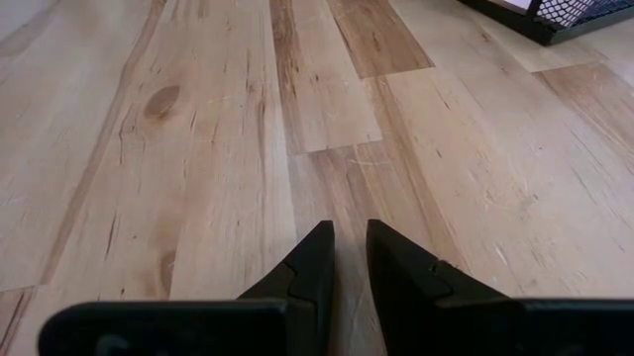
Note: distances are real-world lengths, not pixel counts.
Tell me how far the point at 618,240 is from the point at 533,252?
2.9cm

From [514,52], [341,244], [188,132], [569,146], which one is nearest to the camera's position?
[341,244]

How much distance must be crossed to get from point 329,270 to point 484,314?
0.135 ft

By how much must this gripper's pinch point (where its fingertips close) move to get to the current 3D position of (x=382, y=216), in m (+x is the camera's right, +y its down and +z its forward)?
(0.012, -0.005, 0.011)

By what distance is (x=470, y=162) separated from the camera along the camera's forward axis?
0.134m

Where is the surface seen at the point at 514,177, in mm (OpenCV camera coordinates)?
(76, 0, 127)

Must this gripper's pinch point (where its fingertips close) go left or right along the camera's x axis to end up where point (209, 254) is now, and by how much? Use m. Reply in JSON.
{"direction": "left", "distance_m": 0.051}

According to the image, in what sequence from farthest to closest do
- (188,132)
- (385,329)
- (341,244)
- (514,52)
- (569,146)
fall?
(514,52) → (188,132) → (569,146) → (341,244) → (385,329)

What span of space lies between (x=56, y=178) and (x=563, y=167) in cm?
21.9

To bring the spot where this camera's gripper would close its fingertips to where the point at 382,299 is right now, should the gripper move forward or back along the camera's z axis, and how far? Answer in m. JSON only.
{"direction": "back", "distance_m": 0.023}

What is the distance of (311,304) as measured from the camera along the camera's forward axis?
0.056 metres

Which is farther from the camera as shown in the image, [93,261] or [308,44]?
[308,44]

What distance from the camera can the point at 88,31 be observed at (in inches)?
9.73

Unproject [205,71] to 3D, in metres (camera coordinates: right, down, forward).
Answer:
(-0.071, -0.065, 0.195)

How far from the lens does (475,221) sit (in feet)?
0.380

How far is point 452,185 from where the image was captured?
12.7 centimetres

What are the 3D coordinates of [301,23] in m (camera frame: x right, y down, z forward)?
(-0.015, -0.110, 0.227)

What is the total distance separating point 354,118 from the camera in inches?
6.17

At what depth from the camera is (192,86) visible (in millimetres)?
185

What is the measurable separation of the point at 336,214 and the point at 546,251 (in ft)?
0.237

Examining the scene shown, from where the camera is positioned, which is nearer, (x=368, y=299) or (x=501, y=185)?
(x=368, y=299)

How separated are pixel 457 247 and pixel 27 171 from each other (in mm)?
192

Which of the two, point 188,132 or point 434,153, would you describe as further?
point 188,132

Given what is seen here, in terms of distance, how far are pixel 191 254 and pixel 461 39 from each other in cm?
19.2

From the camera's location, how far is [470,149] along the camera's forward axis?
0.138 metres

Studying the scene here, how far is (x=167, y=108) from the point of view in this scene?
17.4 cm

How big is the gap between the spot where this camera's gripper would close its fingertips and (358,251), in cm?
0.8
